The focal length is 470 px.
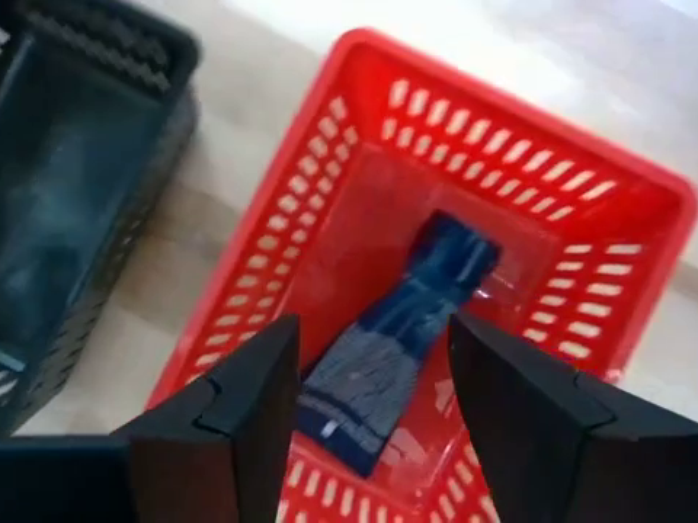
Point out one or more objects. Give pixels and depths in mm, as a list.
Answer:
- red basket [532, 118]: 132 mm
- dark blue flat sachet [402, 327]: 174 mm

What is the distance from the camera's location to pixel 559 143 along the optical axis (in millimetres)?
135

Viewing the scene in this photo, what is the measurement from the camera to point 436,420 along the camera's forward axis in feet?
0.607

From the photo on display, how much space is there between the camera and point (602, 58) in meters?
0.188

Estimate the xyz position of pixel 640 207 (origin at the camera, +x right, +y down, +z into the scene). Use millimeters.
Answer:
(86, -16, 140)

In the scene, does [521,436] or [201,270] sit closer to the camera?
[521,436]

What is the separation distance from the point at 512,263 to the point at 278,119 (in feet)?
0.362

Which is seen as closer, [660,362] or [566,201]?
[566,201]

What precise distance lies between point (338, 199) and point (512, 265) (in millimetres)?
73

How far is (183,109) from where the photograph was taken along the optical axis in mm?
157

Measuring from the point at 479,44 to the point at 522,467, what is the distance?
0.169 m

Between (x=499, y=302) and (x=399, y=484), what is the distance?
81mm

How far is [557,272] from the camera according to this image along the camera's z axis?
0.179 meters

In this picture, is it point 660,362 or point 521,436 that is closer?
point 521,436

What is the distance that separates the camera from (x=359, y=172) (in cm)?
19.0

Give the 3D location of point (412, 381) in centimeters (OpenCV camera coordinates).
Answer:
(2.3, 4.4, 17.4)

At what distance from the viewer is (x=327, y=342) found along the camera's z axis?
0.190 m

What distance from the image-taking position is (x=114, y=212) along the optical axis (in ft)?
0.494
